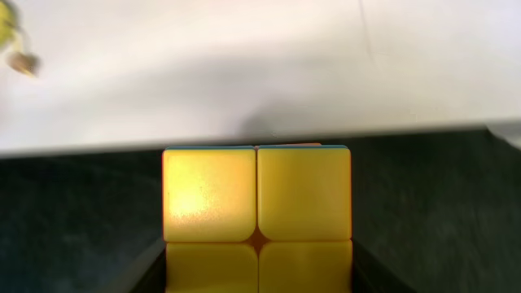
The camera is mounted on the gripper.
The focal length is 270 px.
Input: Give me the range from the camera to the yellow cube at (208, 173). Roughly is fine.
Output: 7 cm
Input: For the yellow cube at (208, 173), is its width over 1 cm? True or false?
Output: true
